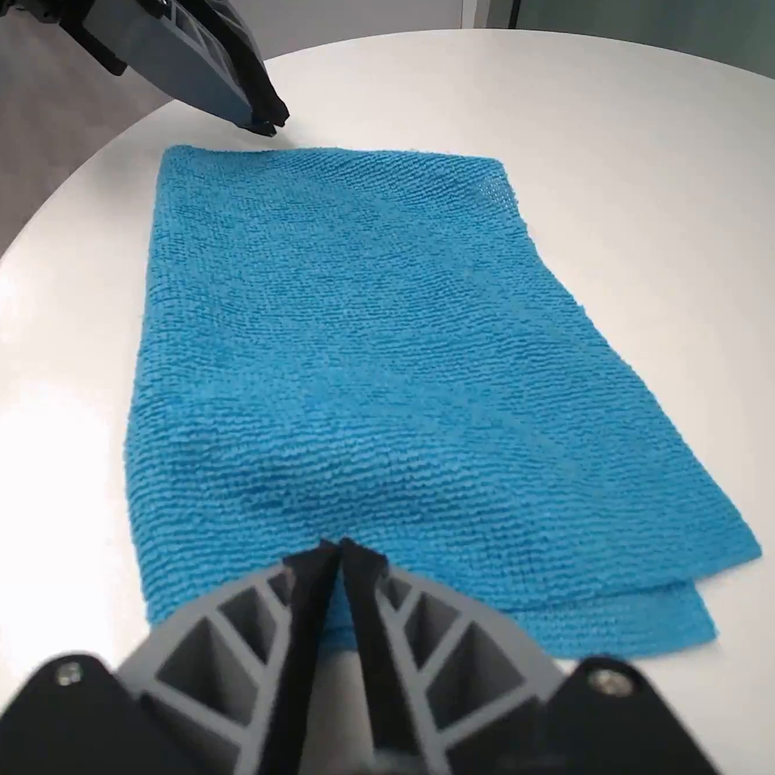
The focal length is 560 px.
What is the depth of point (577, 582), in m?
0.12
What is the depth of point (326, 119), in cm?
30.6
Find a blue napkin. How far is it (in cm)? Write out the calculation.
Location: (367, 364)
Endpoints: (136, 374), (667, 419)
Size in pixels = √((667 − 136)² + (419 − 374)²) = 533 px
Actual size ≈ 15.2 cm
Distance = focal length × actual size ÷ size in pixels = 560 × 15.2 ÷ 533 = 16.0 cm
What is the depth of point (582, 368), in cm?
17.0
